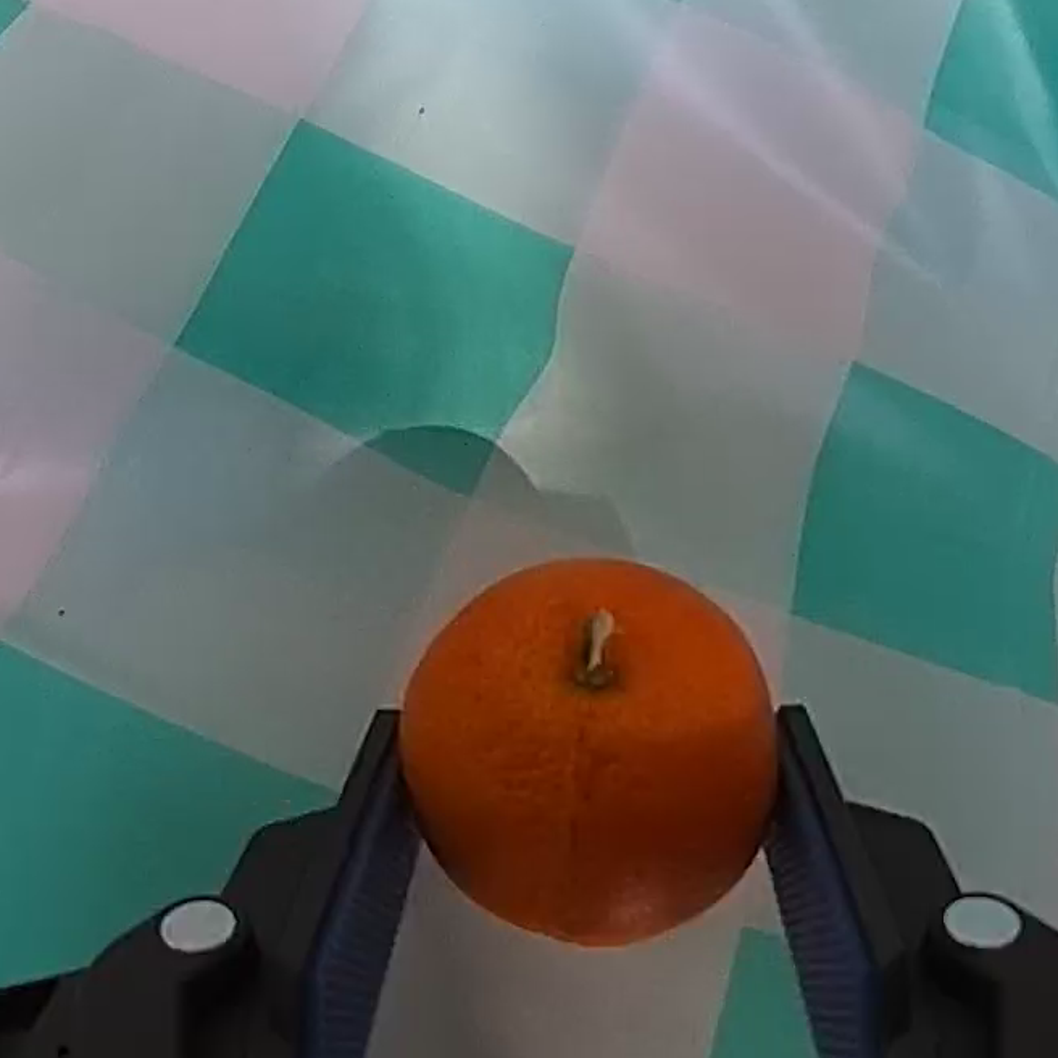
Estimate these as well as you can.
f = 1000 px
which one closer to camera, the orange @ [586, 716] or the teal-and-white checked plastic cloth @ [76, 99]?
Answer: orange
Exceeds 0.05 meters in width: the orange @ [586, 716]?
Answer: no
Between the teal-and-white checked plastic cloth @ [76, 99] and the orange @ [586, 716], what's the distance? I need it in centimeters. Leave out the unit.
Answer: 12.9
